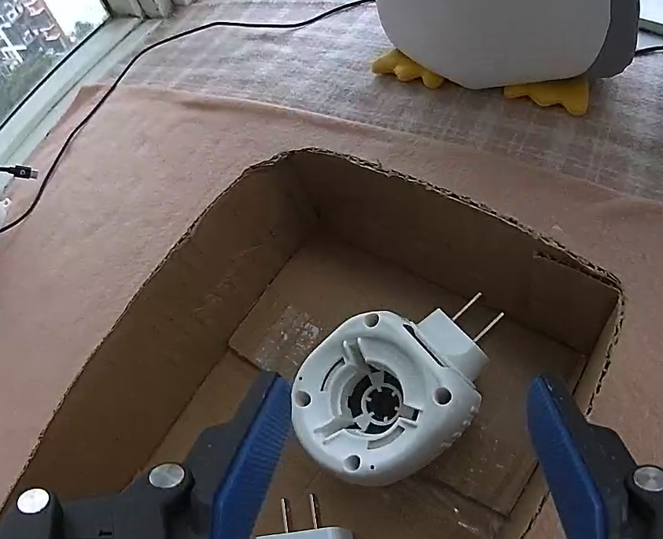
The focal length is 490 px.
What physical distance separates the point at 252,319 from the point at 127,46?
0.440 meters

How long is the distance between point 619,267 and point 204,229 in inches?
7.78

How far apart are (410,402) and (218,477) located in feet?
0.267

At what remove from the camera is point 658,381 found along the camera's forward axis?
17.4cm

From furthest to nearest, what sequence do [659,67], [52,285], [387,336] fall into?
[52,285] → [659,67] → [387,336]

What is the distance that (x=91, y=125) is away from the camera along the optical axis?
0.425 m

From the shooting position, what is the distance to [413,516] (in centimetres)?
17.6

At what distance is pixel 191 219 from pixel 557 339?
230 mm

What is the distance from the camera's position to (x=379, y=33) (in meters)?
0.367

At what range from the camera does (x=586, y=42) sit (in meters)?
0.234

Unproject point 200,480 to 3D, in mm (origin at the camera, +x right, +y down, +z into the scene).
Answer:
(-25, 38, 80)

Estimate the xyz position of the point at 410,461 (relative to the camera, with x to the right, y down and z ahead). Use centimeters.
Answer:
(2.4, 6.1, 14.5)

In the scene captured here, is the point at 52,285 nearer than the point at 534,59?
No

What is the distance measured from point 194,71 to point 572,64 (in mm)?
328

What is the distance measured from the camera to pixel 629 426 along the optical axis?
169 millimetres

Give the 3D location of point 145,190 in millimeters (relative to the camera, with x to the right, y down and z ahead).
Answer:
(-140, -57, 340)

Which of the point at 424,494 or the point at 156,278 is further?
the point at 156,278

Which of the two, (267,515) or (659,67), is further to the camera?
(659,67)

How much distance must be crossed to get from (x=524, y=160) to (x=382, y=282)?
110mm

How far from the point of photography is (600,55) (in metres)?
0.240

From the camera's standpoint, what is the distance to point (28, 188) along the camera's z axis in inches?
16.06

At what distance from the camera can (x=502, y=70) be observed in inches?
10.65

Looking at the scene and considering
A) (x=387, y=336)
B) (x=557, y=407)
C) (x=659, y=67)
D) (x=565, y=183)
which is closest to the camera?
(x=557, y=407)
